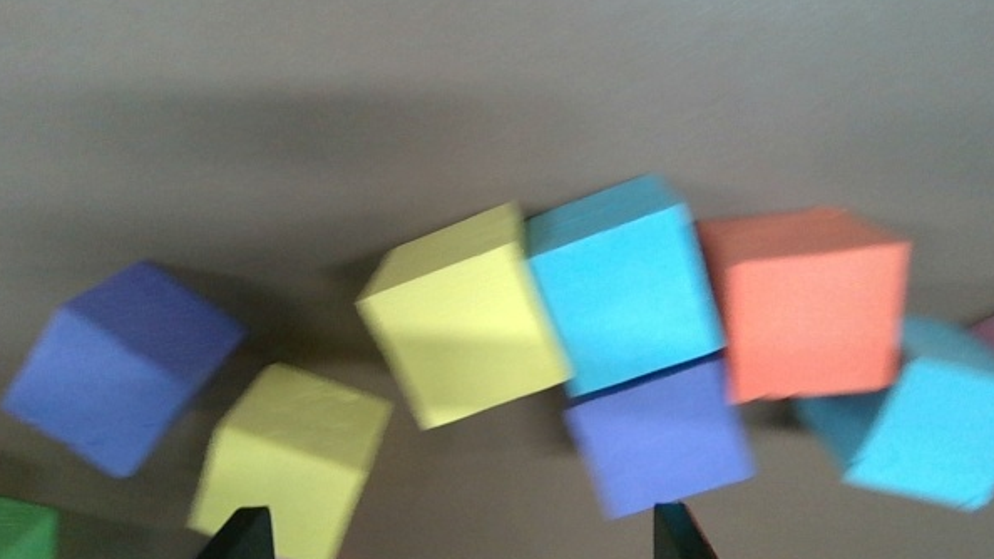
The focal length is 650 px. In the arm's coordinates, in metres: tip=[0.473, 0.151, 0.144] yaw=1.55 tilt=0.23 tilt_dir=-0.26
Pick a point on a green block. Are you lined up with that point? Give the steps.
Green block: at (10, 534)
Where the gripper would land: (489, 358)
Offset right in the picture ≈ -0.253 m
Offset up in the picture ≈ -0.121 m
Picture right, in the arm's axes = (cos(yaw), sin(yaw)) = (cos(1.55), sin(1.55)) = (0.021, 1.000)
Picture up, in the arm's axes = (-sin(yaw), cos(yaw)) = (-1.000, 0.021)
Move = offset right × picture right + offset up × picture up = -0.253 × (0.021, 1.000) + (-0.121) × (-1.000, 0.021) = (0.116, -0.256) m
Target = tip + move = (0.473, 0.151) + (0.116, -0.256) = (0.589, -0.105) m
Distance to move = √(0.116² + (-0.256)²) = 0.281 m
Lined up (within 0.02 m)? 0.281 ≥ 0.02, so no
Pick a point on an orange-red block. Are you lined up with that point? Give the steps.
Orange-red block: at (810, 280)
Where the gripper would land: (489, 358)
Offset right in the picture ≈ 0.118 m
Offset up in the picture ≈ 0.029 m
Picture right, in the arm's axes = (cos(yaw), sin(yaw)) = (cos(1.55), sin(1.55)) = (0.021, 1.000)
Picture up, in the arm's axes = (-sin(yaw), cos(yaw)) = (-1.000, 0.021)
Move = offset right × picture right + offset up × picture up = 0.118 × (0.021, 1.000) + 0.029 × (-1.000, 0.021) = (-0.027, 0.119) m
Target = tip + move = (0.473, 0.151) + (-0.027, 0.119) = (0.446, 0.270) m
Distance to move = √((-0.027)² + 0.119²) = 0.122 m
Lined up (within 0.02 m)? 0.122 ≥ 0.02, so no
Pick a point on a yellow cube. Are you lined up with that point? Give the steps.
Yellow cube: at (449, 305)
Where the gripper would land: (489, 358)
Offset right in the picture ≈ -0.014 m
Offset up in the picture ≈ 0.022 m
Picture right, in the arm's axes = (cos(yaw), sin(yaw)) = (cos(1.55), sin(1.55)) = (0.021, 1.000)
Picture up, in the arm's axes = (-sin(yaw), cos(yaw)) = (-1.000, 0.021)
Move = offset right × picture right + offset up × picture up = -0.014 × (0.021, 1.000) + 0.022 × (-1.000, 0.021) = (-0.022, -0.014) m
Target = tip + move = (0.473, 0.151) + (-0.022, -0.014) = (0.451, 0.137) m
Distance to move = √((-0.022)² + (-0.014)²) = 0.026 m
Lined up (within 0.02 m)? 0.026 ≥ 0.02, so no
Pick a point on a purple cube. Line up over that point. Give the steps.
Purple cube: at (661, 439)
Where the gripper would land: (489, 358)
Offset right in the picture ≈ 0.069 m
Offset up in the picture ≈ -0.040 m
Picture right, in the arm's axes = (cos(yaw), sin(yaw)) = (cos(1.55), sin(1.55)) = (0.021, 1.000)
Picture up, in the arm's axes = (-sin(yaw), cos(yaw)) = (-1.000, 0.021)
Move = offset right × picture right + offset up × picture up = 0.069 × (0.021, 1.000) + (-0.040) × (-1.000, 0.021) = (0.041, 0.068) m
Target = tip + move = (0.473, 0.151) + (0.041, 0.068) = (0.514, 0.219) m
Distance to move = √(0.041² + 0.068²) = 0.079 m
Already lined up (within 0.02 m)? 0.079 ≥ 0.02, so no
